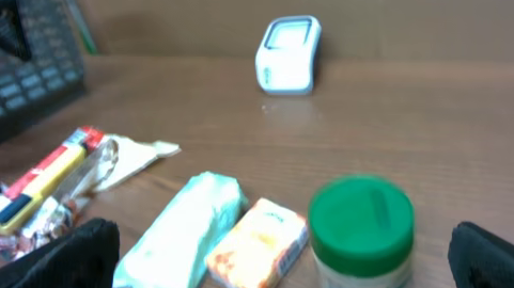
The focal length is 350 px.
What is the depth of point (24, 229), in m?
0.333
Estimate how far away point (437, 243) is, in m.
0.277
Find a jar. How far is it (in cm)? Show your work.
Position in the image: (360, 220)
Opposite edges: (311, 239), (413, 239)
Apparent size = 413 − 311 = 102 px
Real size ≈ 5.8 cm
Distance from the camera = focal length × real size ÷ apparent size = 350 × 5.8 ÷ 102 = 19.9 cm
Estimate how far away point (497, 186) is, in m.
0.319
